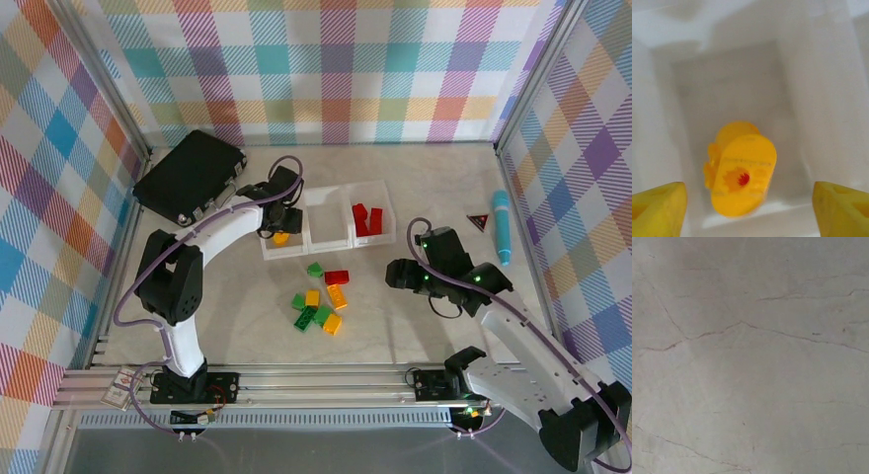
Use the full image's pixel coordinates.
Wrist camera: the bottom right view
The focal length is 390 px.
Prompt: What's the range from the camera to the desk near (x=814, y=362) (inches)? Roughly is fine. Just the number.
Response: 9

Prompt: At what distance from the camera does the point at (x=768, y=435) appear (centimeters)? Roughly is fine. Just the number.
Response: 22

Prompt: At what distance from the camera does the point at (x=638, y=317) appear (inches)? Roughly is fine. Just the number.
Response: 10

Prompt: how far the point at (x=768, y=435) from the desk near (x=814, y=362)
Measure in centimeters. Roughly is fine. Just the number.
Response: 5

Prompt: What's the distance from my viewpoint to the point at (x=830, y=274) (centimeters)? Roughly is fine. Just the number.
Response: 23

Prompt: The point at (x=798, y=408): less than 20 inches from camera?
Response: yes

